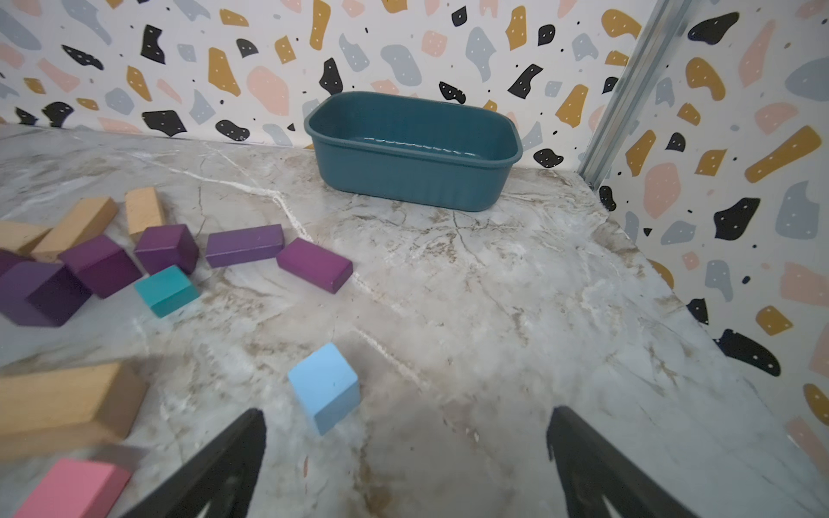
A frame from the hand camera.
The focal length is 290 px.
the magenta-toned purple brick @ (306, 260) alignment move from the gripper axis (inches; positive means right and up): -3.5, -1.0
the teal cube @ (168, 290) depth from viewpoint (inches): 8.5
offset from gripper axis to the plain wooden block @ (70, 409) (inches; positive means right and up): -6.6, -1.5
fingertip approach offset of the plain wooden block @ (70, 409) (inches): 1.3
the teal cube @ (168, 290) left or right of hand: left
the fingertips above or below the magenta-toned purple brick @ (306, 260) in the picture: below
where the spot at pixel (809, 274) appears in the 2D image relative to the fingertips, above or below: above
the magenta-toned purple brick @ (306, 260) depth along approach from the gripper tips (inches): 6.3
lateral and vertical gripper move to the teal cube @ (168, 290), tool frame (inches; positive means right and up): -7.0, -1.1
